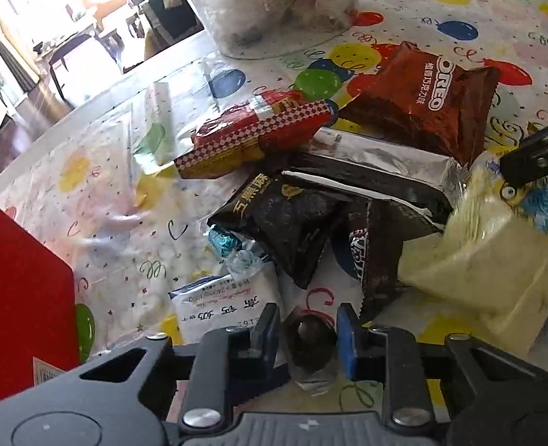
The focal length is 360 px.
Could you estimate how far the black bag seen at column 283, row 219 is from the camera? 188 millimetres
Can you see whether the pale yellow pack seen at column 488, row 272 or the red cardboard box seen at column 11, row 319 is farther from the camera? The red cardboard box
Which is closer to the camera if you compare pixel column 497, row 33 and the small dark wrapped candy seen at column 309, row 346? The small dark wrapped candy seen at column 309, row 346
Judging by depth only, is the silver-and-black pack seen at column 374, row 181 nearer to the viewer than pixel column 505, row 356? No
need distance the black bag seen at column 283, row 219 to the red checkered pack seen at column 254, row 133 60 millimetres
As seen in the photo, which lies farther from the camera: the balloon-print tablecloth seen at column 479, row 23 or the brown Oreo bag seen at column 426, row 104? The balloon-print tablecloth
